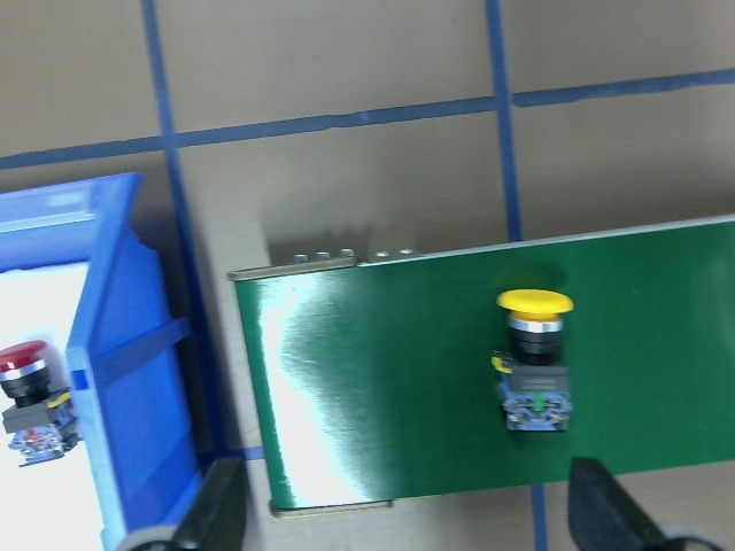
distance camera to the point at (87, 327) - 27 cm
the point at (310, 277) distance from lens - 32 cm
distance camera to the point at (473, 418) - 33 cm
